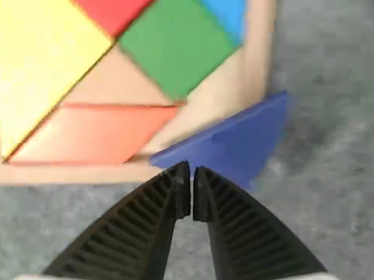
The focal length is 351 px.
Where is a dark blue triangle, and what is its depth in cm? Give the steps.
Location: (230, 138)
Edges: (216, 124), (248, 188)
Apparent span = sqrt((248 - 216)^2 + (188 - 124)^2) = 72 px
True span ≈ 3.7 cm
Distance = focal length * true span / apparent span = 351 * 3.7 / 72 = 18.0 cm
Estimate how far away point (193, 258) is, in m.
0.186
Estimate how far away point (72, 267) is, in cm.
8.1
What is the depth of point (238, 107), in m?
0.169
